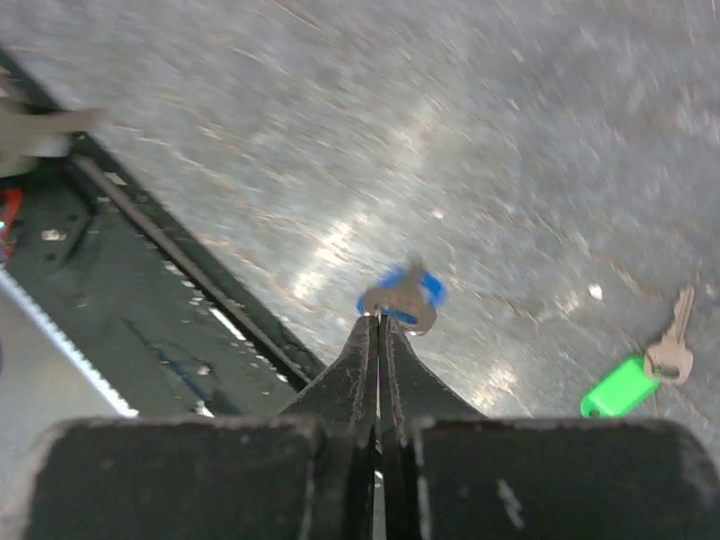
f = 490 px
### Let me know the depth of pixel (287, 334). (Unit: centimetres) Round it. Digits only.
33

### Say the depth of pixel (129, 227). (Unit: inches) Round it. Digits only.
14

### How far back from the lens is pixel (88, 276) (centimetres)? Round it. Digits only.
38

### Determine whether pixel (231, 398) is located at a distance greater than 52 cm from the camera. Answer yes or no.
no

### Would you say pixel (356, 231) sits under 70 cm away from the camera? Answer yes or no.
yes

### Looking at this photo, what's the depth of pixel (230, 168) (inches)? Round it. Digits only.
13

